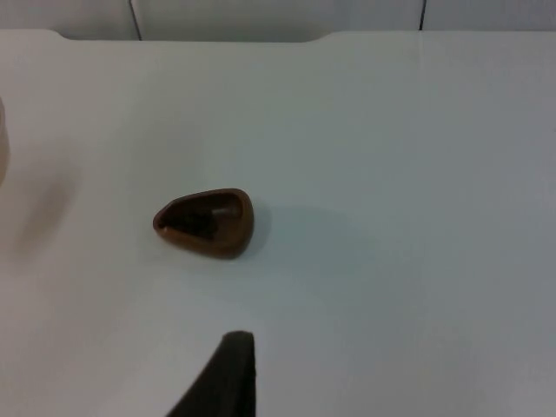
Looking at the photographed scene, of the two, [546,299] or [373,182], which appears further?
[373,182]

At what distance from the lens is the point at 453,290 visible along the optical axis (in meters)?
0.447

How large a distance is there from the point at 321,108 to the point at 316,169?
10.4cm

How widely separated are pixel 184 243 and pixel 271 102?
24.2cm

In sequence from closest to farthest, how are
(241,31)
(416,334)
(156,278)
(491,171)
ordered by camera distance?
(416,334) < (156,278) < (491,171) < (241,31)

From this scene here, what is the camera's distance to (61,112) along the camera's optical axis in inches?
25.41

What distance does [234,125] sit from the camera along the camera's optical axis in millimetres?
609

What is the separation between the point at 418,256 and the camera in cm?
47.2

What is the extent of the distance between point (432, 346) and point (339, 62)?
40.1cm

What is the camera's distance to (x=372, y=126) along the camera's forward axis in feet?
1.944

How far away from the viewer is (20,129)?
0.629m

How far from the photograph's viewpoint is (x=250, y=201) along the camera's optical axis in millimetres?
528

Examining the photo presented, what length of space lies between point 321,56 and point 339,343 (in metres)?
0.411

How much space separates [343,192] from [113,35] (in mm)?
452

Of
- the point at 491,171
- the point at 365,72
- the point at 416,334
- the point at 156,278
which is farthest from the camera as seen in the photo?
the point at 365,72

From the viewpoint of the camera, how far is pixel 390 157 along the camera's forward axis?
0.558m

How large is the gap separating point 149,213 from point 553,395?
380 mm

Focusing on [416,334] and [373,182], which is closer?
[416,334]

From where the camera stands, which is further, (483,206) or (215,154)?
(215,154)

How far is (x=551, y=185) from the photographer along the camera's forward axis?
517 millimetres

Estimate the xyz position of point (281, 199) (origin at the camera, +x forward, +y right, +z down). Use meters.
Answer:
(0.529, 0.005, -0.024)

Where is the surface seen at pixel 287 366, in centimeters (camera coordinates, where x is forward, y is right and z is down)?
(41.3, 0.8, 11.1)

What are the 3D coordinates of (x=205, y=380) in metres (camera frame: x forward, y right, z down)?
(0.094, -0.013, 0.028)
